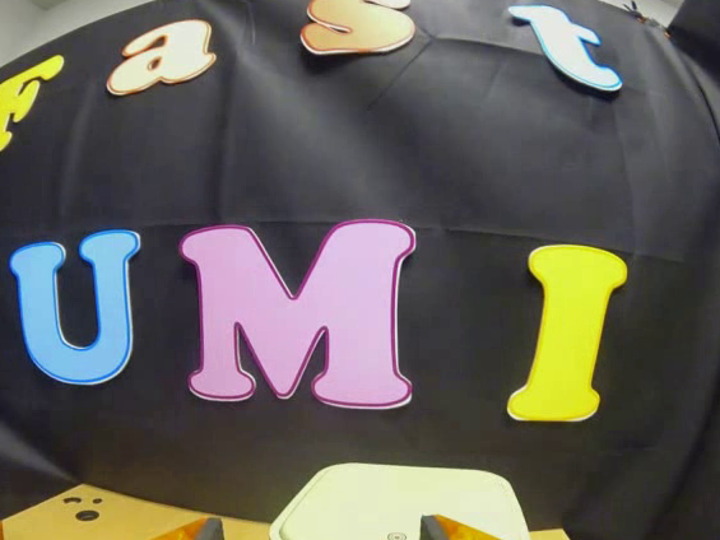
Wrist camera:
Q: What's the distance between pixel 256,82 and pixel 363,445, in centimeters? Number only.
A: 67.3
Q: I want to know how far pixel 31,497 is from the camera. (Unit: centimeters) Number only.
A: 53.3
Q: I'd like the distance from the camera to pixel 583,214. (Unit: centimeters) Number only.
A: 53.8
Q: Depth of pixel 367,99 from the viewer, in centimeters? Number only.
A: 57.0
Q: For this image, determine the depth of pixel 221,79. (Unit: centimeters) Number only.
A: 58.5
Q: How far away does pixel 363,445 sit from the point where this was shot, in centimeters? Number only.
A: 56.9
